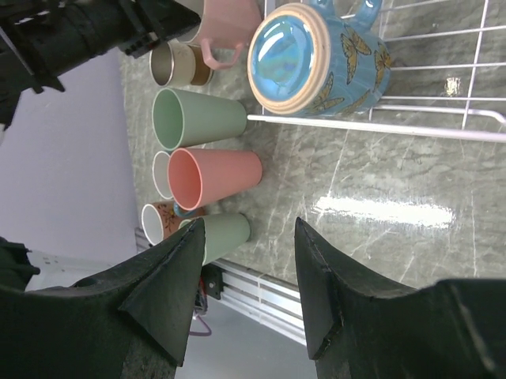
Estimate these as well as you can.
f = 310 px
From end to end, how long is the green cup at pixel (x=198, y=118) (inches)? 5.6 inches
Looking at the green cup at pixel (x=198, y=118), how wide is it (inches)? 2.9 inches
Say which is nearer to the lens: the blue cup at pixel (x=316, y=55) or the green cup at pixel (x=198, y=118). the blue cup
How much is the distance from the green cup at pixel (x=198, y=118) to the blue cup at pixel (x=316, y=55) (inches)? 9.3 inches
